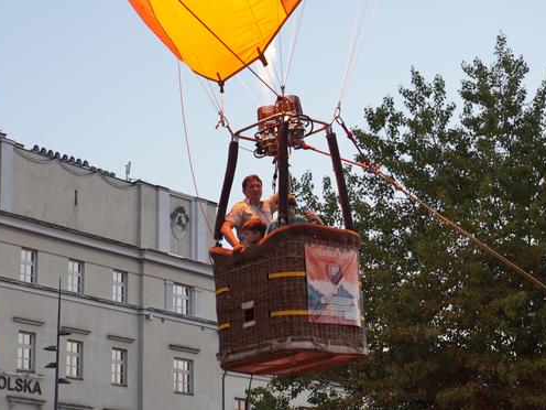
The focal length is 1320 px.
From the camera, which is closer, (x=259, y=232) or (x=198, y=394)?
(x=259, y=232)

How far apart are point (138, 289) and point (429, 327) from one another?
99.8ft

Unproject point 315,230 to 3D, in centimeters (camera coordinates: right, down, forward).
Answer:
(40, 25, 1260)

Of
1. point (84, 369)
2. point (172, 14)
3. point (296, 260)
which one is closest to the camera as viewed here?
point (296, 260)

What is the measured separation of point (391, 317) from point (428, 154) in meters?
4.96

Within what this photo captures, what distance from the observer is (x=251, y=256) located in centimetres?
1287

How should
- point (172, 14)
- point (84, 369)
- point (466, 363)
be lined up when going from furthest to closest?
point (84, 369) → point (466, 363) → point (172, 14)

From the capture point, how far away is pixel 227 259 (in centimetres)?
1318

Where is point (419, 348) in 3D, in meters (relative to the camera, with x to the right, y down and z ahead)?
(2.88, 2.82, 25.93)

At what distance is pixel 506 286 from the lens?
25.9 meters

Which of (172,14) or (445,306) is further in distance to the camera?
(445,306)

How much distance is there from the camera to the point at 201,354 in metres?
57.0

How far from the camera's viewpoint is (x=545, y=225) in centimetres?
2577

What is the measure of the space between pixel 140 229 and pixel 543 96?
27.2 metres

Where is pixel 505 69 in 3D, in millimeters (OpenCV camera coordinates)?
(5485, -3177, 31147)

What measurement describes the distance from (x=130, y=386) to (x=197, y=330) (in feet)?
15.5

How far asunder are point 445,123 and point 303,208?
18.0 metres

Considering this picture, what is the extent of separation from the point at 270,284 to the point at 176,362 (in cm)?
4360

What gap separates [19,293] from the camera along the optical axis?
48845 mm

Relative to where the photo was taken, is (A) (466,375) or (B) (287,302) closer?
(B) (287,302)

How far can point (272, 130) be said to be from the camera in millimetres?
13039

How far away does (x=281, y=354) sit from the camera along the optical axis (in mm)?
12587

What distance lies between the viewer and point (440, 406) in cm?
2532
